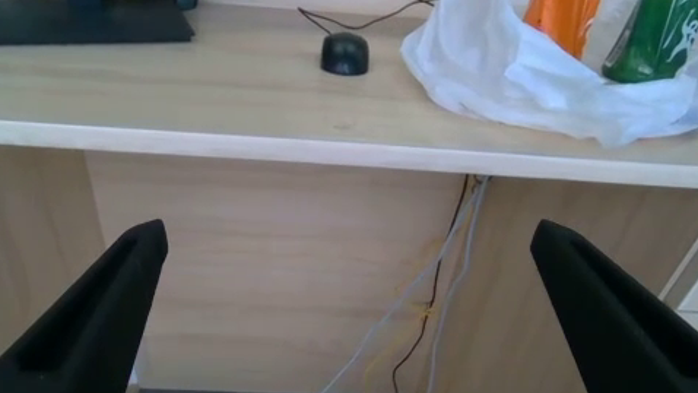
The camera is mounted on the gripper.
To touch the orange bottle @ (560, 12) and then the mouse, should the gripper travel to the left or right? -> left
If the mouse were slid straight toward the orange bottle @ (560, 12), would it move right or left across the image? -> right
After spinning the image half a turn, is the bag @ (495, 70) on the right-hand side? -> no
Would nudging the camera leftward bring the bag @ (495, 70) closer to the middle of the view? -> no
